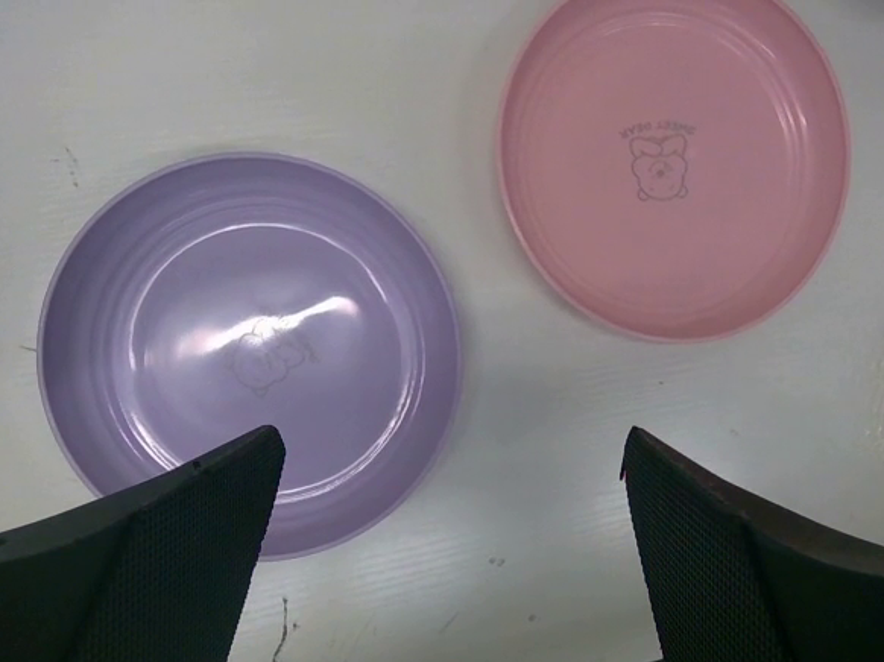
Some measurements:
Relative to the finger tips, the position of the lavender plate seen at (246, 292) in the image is higher.
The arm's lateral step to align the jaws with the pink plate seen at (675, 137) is 11.8 cm to the right.
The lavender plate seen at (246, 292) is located 20.0 cm from the end effector's fingertips.
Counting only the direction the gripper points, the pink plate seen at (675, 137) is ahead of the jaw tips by 23.3 cm.
